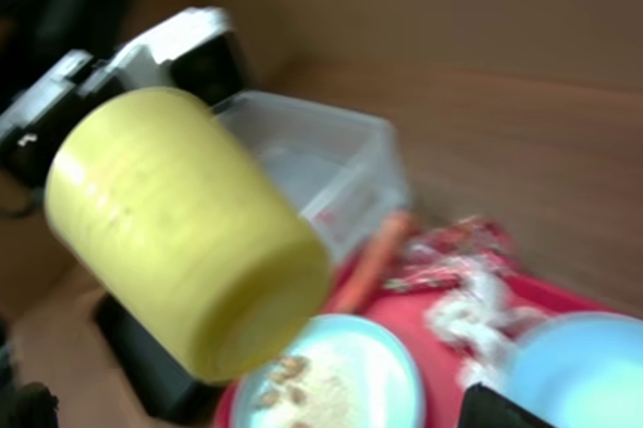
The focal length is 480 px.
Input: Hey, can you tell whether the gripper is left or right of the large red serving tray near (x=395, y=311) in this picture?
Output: Left
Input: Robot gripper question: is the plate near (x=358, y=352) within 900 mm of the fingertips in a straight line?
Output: Yes
